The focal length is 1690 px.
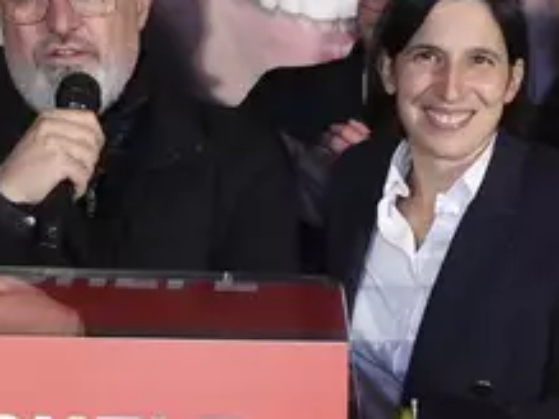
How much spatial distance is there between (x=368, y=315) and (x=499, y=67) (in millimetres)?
436

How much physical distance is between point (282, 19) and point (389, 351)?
1405 millimetres

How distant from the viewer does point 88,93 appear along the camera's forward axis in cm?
238

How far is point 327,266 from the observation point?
103 inches

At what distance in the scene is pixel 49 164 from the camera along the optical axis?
2.28 metres

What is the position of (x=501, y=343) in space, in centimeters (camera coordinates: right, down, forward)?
(32, 19, 240)

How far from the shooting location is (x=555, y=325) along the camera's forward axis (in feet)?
7.98

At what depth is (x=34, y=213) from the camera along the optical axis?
2300 millimetres

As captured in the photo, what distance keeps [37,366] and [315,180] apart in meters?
1.93

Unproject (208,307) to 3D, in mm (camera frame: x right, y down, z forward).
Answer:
(-60, 83, 1439)

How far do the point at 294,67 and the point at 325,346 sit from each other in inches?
93.7

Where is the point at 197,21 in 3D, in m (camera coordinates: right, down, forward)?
(-0.18, -0.41, 3.73)

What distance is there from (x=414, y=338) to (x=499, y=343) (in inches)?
5.0

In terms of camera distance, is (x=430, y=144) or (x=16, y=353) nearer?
(x=16, y=353)

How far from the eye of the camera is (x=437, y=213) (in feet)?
8.35

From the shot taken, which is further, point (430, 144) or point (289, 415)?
point (430, 144)

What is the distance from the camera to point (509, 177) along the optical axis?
2.52 meters

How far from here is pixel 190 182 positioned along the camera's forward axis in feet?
8.71

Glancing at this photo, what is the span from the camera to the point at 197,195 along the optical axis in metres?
2.64

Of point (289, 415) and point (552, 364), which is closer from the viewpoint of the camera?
point (289, 415)

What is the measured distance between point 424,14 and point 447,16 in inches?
1.5
